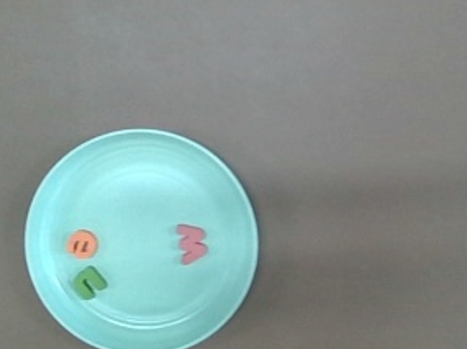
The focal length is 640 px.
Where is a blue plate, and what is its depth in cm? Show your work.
Position in the image: (141, 222)
Edge pixels: (59, 161), (222, 323)
Apparent span = √((222 − 59)² + (323 − 161)²) = 230 px
Physical span ≈ 19.6 cm
Depth = focal length × physical span / apparent span = 640 × 19.6 / 230 = 54.5 cm
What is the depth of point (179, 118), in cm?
55.5
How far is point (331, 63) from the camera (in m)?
0.550
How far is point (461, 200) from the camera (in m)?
0.561
